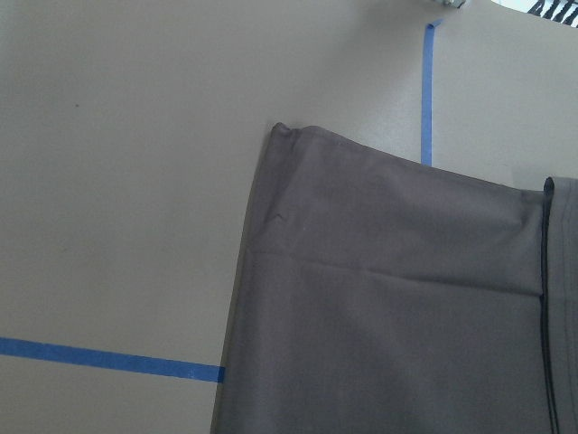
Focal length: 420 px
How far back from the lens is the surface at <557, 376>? ~32.4 centimetres.
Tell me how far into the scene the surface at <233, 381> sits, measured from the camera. ~27.8 centimetres.
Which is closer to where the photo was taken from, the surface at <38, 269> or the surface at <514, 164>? The surface at <38, 269>.
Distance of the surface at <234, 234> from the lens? ~31.2 centimetres.
